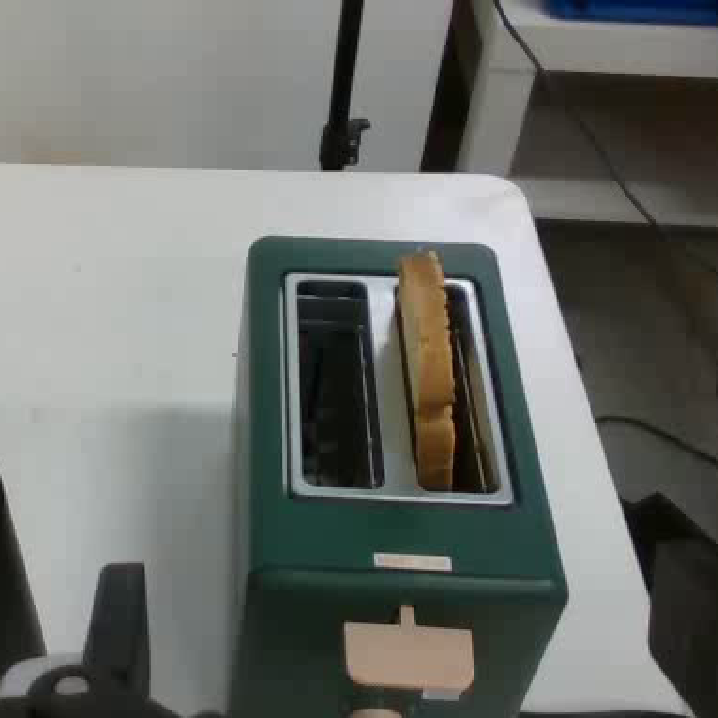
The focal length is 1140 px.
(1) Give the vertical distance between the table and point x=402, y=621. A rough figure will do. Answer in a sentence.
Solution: Measured up from the table, point x=402, y=621 is at 14 cm.
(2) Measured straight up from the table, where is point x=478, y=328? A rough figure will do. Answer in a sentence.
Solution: Point x=478, y=328 is 16 cm above the table.
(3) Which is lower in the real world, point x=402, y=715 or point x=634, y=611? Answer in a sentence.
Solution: Of point x=402, y=715 and point x=634, y=611, point x=634, y=611 is lower.
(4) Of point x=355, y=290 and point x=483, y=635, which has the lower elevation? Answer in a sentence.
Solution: The one that's lower is point x=483, y=635.
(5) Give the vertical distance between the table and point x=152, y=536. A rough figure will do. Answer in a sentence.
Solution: Measured up from the table, point x=152, y=536 is at 0 cm.
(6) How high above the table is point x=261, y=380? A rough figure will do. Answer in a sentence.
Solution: Point x=261, y=380 is 15 cm above the table.
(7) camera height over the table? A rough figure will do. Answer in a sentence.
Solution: The camera is 52 cm above the table.
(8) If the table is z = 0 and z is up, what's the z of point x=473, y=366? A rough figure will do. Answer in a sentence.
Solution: Relative to the table, the height of point x=473, y=366 is 15 cm.
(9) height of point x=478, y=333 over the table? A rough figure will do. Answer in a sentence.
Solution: Relative to the table, the height of point x=478, y=333 is 16 cm.
